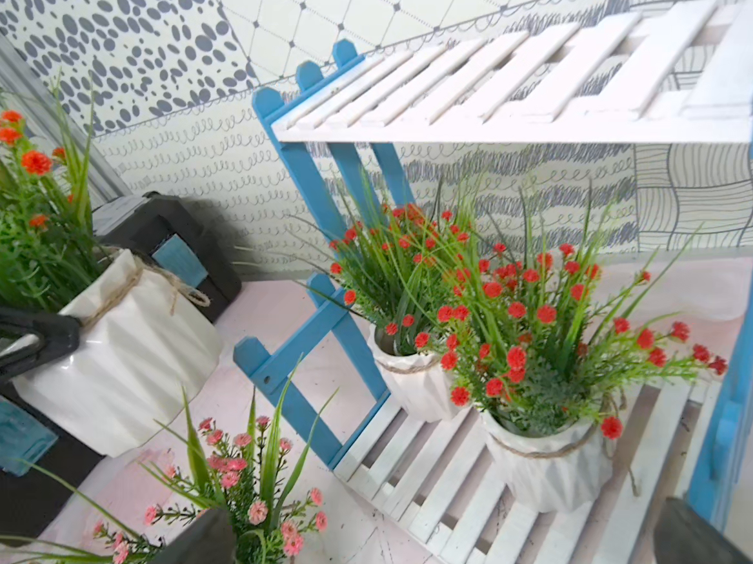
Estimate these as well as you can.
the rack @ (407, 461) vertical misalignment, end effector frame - Down 21.5 cm.
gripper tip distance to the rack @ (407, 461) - 30.4 cm.
